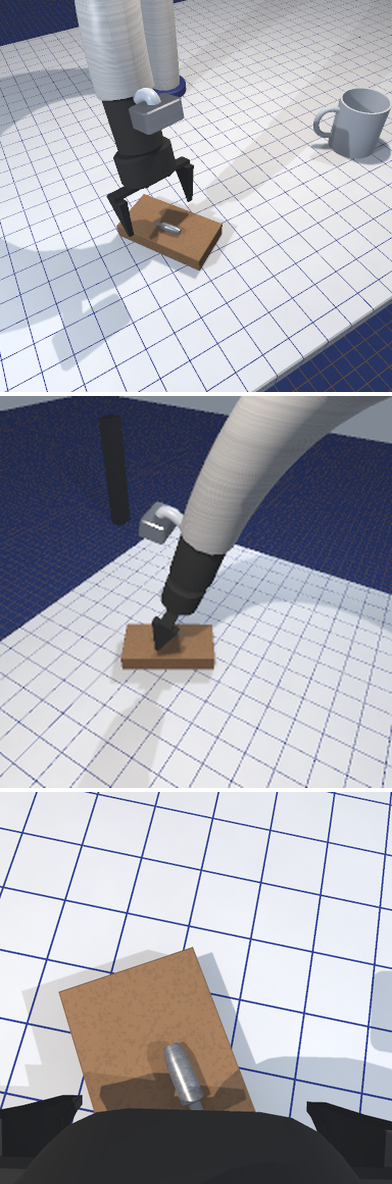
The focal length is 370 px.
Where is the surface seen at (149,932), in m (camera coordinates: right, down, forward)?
(-0.027, -0.033, 0.215)

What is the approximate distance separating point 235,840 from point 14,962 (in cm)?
15.3

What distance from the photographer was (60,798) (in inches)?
9.13

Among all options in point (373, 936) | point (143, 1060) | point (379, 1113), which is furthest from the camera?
point (373, 936)

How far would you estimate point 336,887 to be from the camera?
0.227 metres

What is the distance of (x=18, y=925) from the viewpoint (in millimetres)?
212

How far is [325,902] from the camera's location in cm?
22.5

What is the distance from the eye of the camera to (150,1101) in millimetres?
171

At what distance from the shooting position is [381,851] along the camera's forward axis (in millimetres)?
234

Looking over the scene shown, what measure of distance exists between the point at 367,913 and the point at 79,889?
0.176 m

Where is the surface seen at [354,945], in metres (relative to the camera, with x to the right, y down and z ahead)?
(0.095, -0.025, 0.219)

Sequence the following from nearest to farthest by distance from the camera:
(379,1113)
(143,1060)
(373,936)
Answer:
(143,1060) → (379,1113) → (373,936)

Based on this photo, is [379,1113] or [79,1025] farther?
[379,1113]

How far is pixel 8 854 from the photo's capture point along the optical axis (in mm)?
222

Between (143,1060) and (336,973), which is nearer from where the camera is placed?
(143,1060)

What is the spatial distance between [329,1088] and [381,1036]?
0.140ft

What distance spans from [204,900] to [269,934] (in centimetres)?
4.4

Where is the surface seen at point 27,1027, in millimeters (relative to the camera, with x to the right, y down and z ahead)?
(-92, 22, 200)

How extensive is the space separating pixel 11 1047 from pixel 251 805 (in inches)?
8.13

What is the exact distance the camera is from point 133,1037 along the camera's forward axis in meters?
0.177

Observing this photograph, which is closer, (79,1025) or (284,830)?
(79,1025)

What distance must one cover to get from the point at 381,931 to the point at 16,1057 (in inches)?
8.76

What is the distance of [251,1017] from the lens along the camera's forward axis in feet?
0.679
